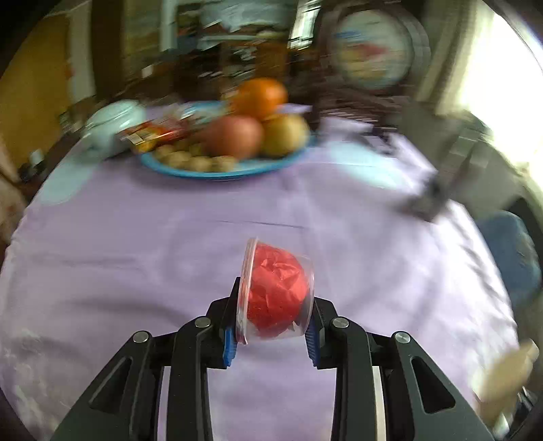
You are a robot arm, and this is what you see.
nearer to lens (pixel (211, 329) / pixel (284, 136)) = pixel (211, 329)
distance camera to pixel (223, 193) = 26.1 centimetres
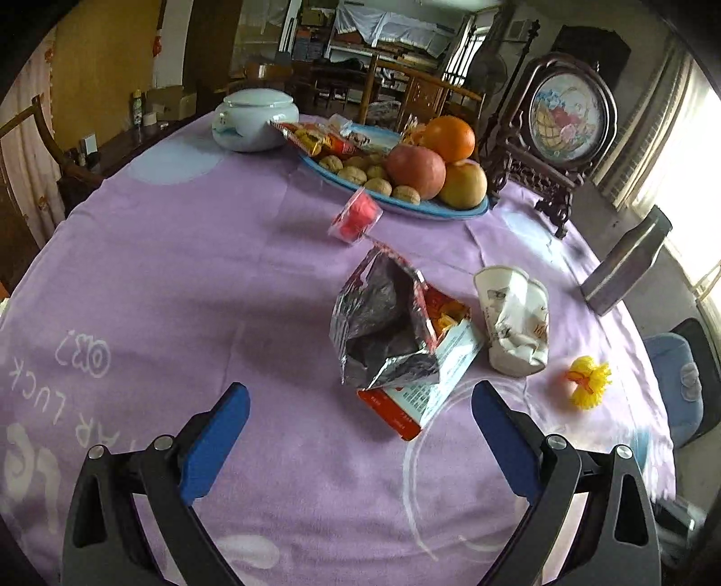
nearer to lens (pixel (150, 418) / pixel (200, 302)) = pixel (150, 418)
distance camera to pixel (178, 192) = 25.0 centimetres
